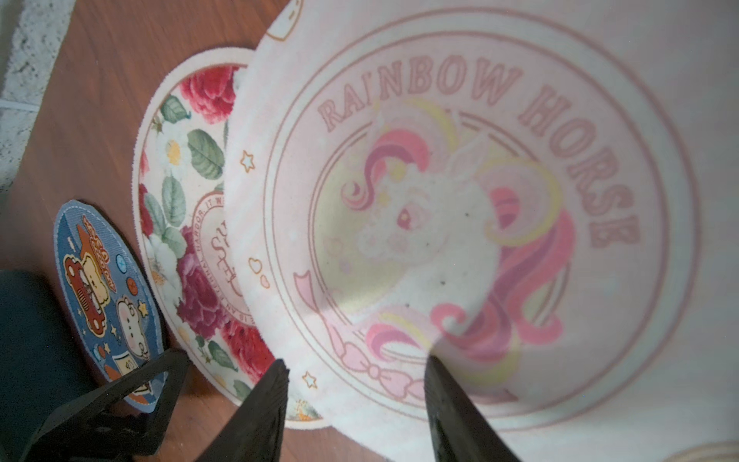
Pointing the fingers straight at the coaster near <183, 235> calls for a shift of 4.0 in to the left and 0.7 in up.
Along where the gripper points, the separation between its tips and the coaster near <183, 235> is 2.7 in.
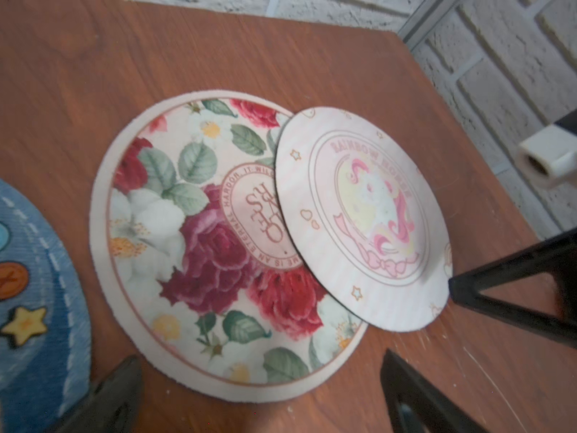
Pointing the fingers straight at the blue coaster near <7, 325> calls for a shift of 3.6 in to the left and 0.7 in up.
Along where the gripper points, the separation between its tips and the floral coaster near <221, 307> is 1.1 in.
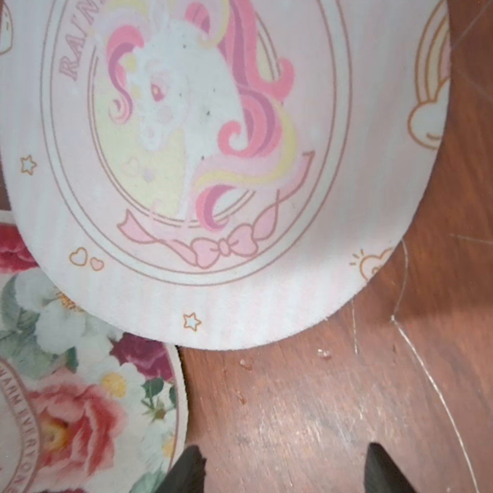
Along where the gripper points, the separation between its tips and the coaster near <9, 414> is 1.7 in.
